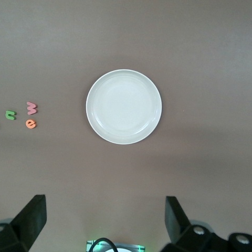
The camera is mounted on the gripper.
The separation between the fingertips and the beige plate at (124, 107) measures 404 millimeters.
